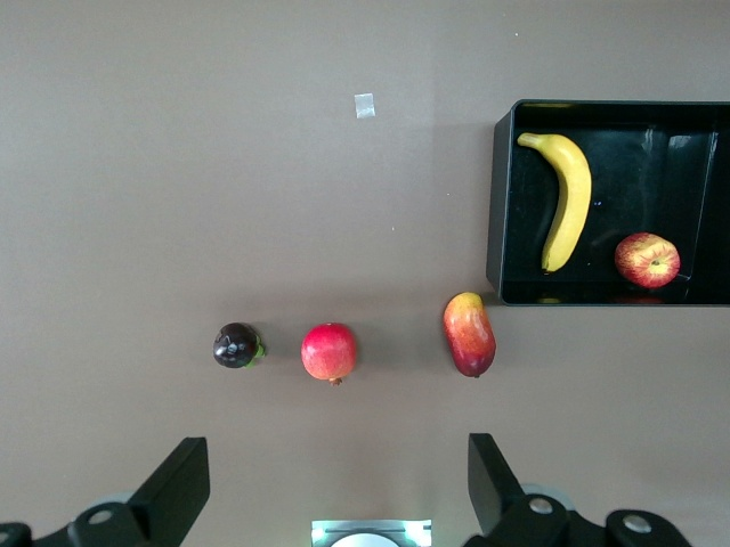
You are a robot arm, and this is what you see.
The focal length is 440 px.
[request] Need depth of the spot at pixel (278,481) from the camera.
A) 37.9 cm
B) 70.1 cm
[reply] B
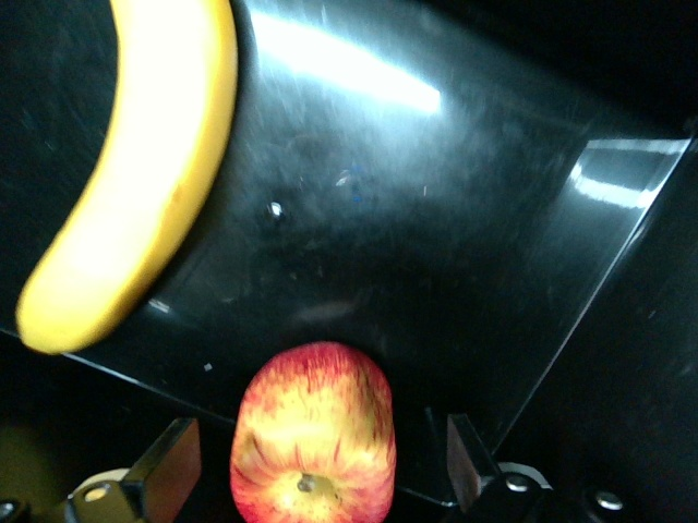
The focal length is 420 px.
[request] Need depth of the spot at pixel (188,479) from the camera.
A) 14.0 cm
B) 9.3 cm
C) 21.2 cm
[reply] A
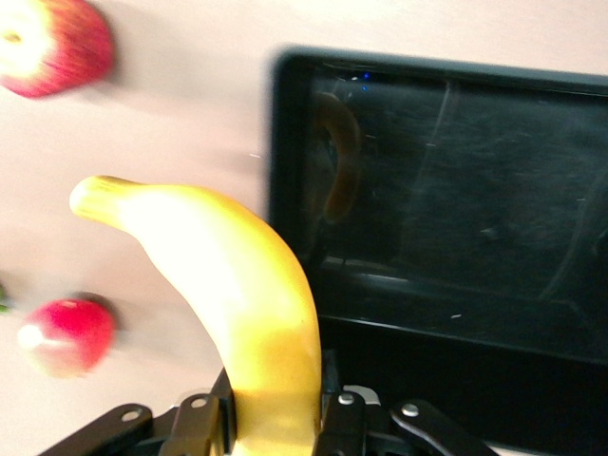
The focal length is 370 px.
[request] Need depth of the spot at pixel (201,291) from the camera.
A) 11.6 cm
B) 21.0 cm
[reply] A
